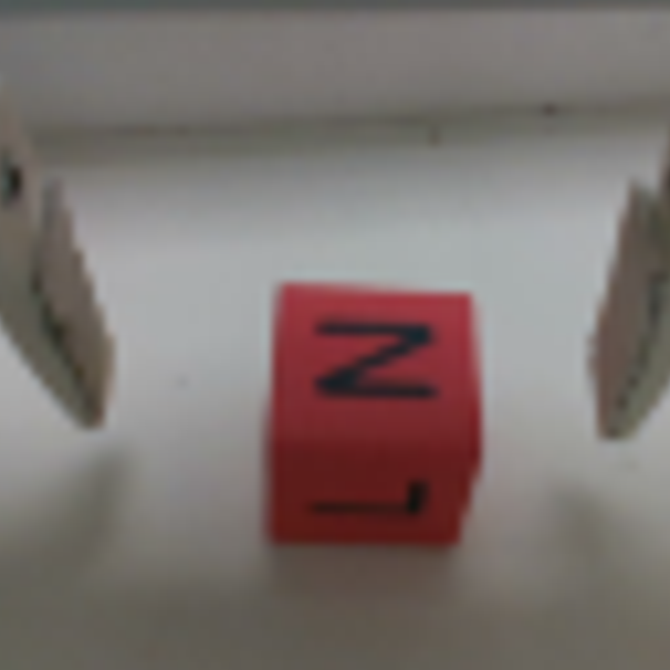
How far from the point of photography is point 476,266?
0.247m

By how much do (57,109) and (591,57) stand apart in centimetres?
12.8

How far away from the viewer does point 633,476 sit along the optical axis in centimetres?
21.6

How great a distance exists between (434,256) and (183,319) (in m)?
0.058

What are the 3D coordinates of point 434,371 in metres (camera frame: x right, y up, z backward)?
(0.017, -0.006, -0.187)

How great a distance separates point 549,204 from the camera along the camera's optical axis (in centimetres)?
26.0

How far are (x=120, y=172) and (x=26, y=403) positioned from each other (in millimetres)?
65

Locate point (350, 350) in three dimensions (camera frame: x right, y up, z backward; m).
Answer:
(0.003, -0.003, -0.189)

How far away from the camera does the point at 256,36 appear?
254mm

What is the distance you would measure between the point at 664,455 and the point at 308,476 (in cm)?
7.8

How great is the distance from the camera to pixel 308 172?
0.263 metres

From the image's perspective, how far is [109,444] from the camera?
8.51 inches

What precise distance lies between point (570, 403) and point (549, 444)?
0.011 metres

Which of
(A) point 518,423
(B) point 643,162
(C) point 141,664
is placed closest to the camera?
(C) point 141,664

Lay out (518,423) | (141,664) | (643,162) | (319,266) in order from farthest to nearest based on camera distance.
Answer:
(643,162), (319,266), (518,423), (141,664)

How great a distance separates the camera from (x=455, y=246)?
251 millimetres

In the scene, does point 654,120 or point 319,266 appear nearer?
point 319,266

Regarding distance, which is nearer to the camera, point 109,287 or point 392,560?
point 392,560

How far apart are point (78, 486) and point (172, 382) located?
0.029 m

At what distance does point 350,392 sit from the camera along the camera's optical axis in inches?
7.23

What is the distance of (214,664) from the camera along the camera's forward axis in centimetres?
19.0

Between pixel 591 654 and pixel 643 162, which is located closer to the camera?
pixel 591 654

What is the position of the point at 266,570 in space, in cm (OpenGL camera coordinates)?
(-1.2, -4.3, -20.1)
